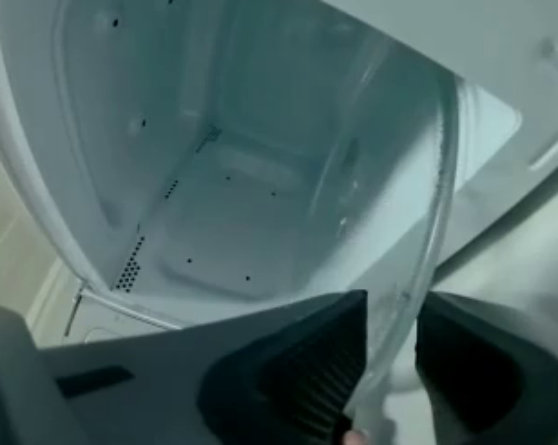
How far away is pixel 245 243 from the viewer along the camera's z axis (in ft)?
1.143

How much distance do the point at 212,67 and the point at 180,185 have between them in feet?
0.477

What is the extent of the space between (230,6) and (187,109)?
0.131m

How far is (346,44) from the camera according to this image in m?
0.248

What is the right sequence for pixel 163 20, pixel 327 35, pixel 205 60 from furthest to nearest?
pixel 205 60
pixel 327 35
pixel 163 20

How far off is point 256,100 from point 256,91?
0.014 metres

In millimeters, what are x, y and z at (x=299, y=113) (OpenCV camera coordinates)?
(21, -140, 344)

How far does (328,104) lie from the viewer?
1.045ft

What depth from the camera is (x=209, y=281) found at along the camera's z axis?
1.020 feet

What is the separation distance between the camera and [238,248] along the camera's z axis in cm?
34.3

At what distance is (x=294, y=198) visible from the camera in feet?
1.277

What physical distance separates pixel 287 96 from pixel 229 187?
13.9cm

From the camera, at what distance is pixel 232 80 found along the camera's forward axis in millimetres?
334

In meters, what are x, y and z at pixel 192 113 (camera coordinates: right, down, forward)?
(-0.115, -0.131, 0.347)

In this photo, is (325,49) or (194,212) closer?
(325,49)

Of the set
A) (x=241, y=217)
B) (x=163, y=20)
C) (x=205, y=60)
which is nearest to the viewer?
(x=163, y=20)

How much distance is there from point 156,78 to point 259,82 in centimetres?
12.5

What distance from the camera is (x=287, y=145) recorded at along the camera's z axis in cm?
39.6

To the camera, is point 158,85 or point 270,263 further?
point 270,263

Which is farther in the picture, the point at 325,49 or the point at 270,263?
the point at 270,263

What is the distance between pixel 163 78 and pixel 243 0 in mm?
116

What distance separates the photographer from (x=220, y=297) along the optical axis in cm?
30.1

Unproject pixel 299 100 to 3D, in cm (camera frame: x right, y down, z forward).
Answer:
(1.9, -15.1, 32.8)
